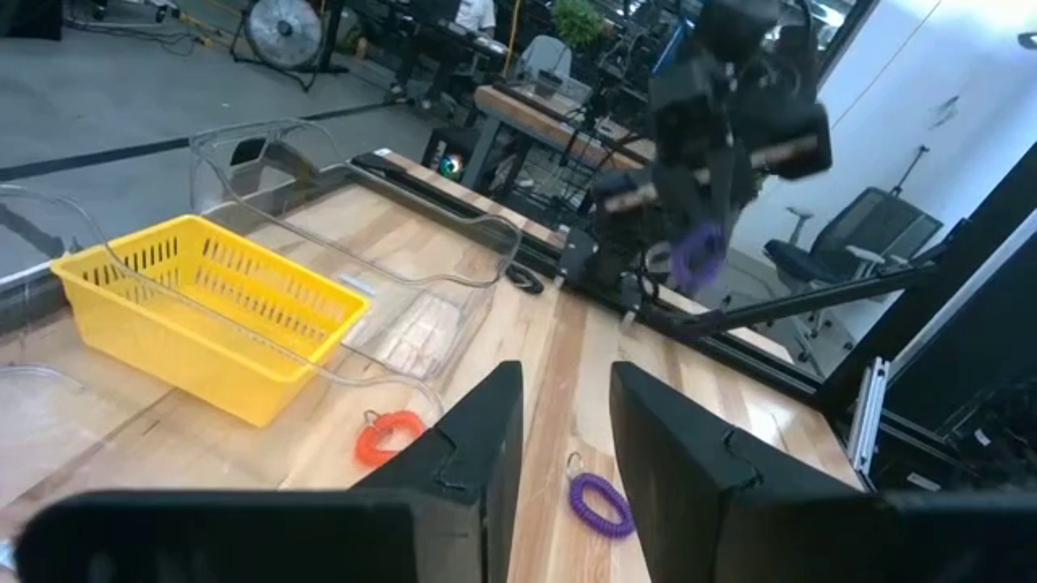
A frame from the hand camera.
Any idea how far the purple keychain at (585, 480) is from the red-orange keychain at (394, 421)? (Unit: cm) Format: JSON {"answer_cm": 15.6}
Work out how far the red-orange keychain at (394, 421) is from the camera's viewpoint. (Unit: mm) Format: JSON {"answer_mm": 377}
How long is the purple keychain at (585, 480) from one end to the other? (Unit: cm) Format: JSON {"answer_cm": 6.5}
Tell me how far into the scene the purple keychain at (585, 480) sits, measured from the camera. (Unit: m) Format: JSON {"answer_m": 0.413}
